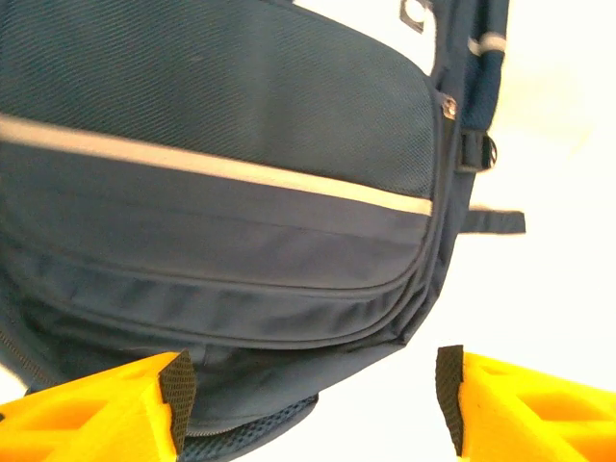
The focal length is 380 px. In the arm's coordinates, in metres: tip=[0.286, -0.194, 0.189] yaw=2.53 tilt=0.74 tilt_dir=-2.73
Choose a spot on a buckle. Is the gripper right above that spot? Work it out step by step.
Buckle: pixel (477, 154)
Where the gripper would land: (220, 332)
Error right in the picture ≈ 0.189 m
Error up in the picture ≈ 0.123 m
Picture right, in the arm's axes = (cos(yaw), sin(yaw)) = (cos(2.53), sin(2.53)) = (-0.819, 0.574)
Picture up, in the arm's axes = (-sin(yaw), cos(yaw)) = (-0.574, -0.819)
Move = error right · picture right + error up · picture up = 0.189 · (-0.819, 0.574) + 0.123 · (-0.574, -0.819) = (-0.225, 0.008) m
New position = tip + move = (0.286, -0.194) + (-0.225, 0.008) = (0.061, -0.186) m
Length of the move = √((-0.225)² + 0.008²) = 0.225 m
Lined up (within 0.02 m)? 0.225 ≥ 0.02, so no
